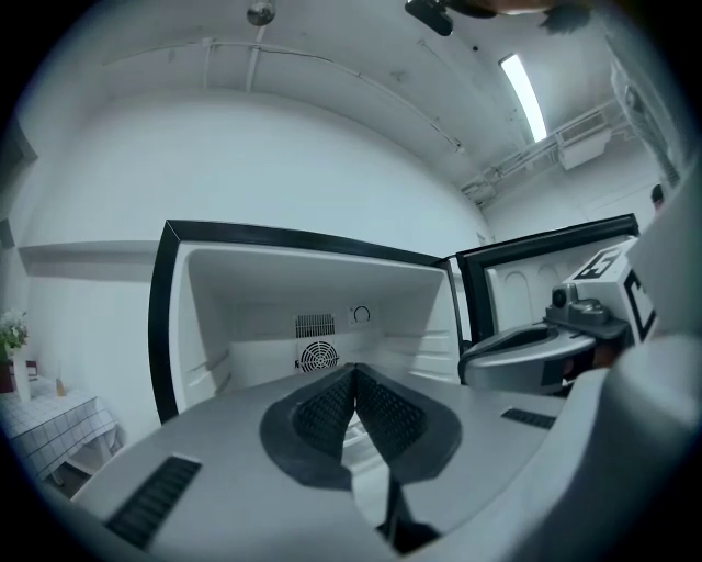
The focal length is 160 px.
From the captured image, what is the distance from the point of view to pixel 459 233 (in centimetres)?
175.3

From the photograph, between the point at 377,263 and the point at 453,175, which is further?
the point at 453,175

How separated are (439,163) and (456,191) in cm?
57.8

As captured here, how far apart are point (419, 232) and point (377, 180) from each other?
1.802 ft

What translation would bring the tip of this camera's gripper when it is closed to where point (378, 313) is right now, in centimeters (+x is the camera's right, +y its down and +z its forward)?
(6.6, 3.7, 33.1)

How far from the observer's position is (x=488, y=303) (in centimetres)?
22.0

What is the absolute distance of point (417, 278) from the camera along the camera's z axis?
10.87 inches

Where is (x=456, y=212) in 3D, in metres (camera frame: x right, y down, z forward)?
(1.395, -0.904, 1.894)

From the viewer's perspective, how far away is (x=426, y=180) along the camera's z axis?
5.527ft

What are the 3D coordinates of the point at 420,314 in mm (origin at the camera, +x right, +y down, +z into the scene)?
(142, 71, 323)

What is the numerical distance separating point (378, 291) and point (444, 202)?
2.044 meters

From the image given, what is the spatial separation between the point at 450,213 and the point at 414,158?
82.3 cm

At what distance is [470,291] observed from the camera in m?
0.242

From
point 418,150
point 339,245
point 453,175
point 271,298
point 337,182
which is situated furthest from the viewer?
point 453,175

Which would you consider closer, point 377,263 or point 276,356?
point 377,263

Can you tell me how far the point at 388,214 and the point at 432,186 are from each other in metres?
1.112

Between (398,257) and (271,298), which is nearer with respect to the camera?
(398,257)

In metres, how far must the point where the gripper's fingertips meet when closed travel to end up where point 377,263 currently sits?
0.125

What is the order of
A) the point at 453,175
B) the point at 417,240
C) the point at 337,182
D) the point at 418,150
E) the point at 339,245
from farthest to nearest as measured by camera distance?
the point at 453,175 → the point at 418,150 → the point at 417,240 → the point at 337,182 → the point at 339,245

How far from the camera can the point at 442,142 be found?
61.65 inches

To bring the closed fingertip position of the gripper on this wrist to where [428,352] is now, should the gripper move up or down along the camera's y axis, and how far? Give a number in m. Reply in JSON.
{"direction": "down", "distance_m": 0.094}

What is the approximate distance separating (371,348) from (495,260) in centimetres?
33.7

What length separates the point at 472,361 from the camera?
10.3cm

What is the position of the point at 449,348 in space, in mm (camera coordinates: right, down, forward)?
(178, 125, 266)

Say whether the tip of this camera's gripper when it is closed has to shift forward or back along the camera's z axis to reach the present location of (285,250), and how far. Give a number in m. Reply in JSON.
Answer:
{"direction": "forward", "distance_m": 0.044}

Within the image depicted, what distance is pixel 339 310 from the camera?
39.7 cm

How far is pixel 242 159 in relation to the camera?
72.9 cm
